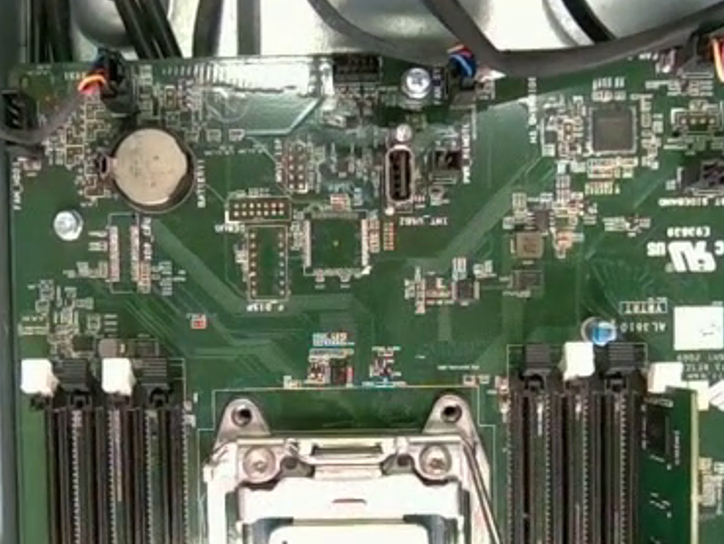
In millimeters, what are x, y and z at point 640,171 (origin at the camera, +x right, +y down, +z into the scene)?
(74, -26, 212)

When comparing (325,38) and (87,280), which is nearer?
(87,280)

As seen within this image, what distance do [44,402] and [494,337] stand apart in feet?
0.39

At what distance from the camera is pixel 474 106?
0.21 metres

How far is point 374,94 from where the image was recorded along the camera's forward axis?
8.39 inches

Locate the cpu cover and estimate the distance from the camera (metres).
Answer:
(355, 462), 0.199 metres

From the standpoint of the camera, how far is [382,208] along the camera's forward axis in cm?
21.0

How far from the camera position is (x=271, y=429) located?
0.671 feet

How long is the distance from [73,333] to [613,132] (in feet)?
0.51

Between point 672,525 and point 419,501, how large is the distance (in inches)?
2.39

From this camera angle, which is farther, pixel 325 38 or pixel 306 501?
pixel 325 38

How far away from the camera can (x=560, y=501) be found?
0.20m

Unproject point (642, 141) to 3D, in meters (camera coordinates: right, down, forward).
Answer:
(0.074, -0.034, 0.213)

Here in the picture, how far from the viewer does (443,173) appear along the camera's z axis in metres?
0.20

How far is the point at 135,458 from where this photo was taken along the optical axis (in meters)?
0.20

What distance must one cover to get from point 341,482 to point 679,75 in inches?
5.50

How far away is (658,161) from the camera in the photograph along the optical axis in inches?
8.37
